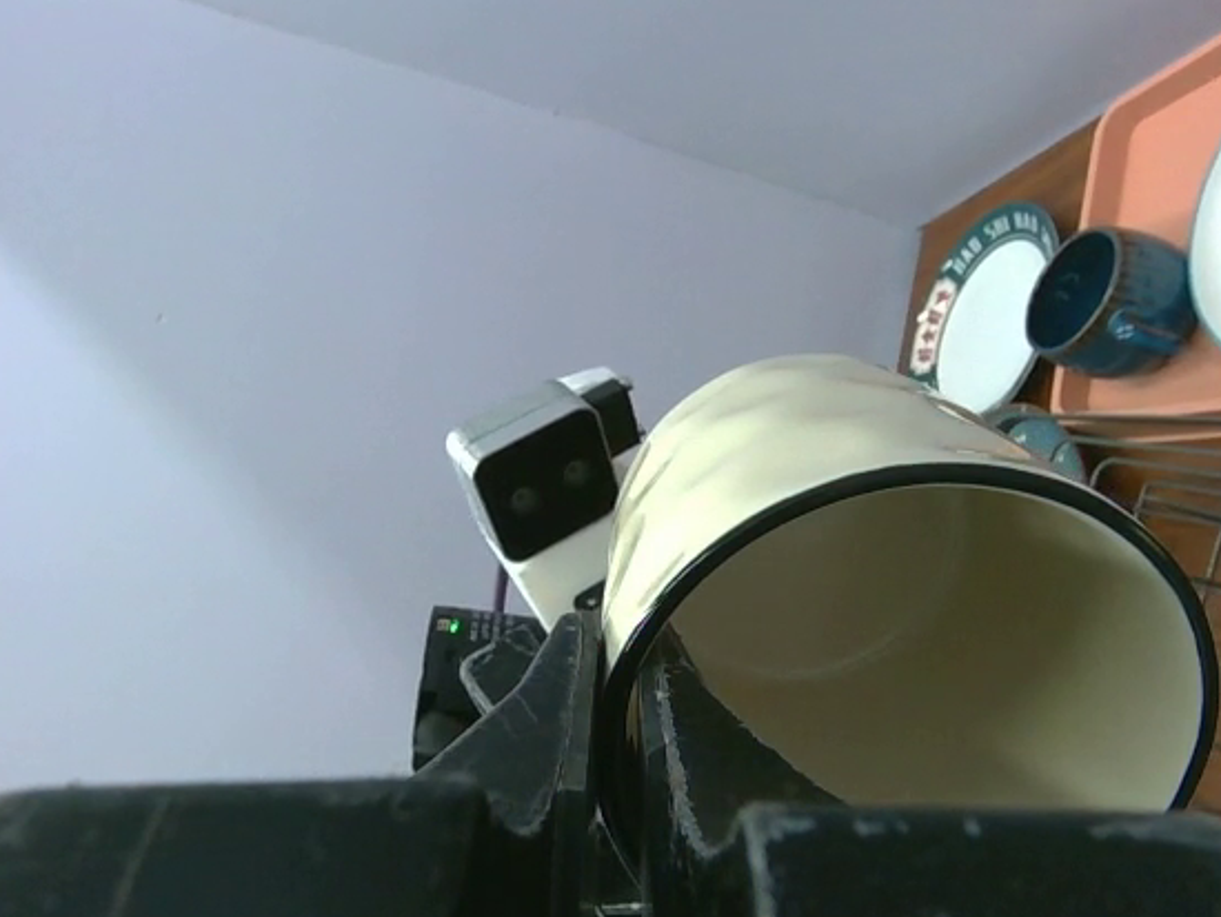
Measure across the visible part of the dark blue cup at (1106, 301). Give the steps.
Real size ≈ 9.0 cm
Edges: (1031, 301), (1191, 301)
Size in pixels = 1191 − 1031 = 160 px
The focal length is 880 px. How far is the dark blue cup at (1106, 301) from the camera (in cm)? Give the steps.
Depth = focal length × real size ÷ size in pixels = 880 × 9.0 ÷ 160 = 49.5 cm
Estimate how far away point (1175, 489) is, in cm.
50.3
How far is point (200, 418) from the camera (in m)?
0.776
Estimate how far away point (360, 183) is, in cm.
80.4
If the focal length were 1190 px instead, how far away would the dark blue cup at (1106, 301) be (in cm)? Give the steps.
Depth = focal length × real size ÷ size in pixels = 1190 × 9.0 ÷ 160 = 66.9 cm
